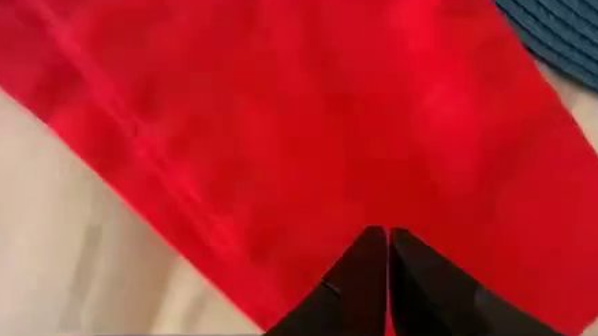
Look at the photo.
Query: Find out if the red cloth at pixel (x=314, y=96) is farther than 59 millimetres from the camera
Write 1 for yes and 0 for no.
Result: 1
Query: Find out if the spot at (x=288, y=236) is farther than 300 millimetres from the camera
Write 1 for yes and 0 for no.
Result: 0
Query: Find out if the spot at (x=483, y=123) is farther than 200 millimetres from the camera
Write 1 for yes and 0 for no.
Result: 0
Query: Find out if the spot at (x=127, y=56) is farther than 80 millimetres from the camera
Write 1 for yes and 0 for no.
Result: 1
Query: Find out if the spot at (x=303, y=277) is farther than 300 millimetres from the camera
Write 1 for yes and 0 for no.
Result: 0
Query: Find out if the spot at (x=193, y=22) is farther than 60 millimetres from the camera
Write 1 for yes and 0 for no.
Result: 1
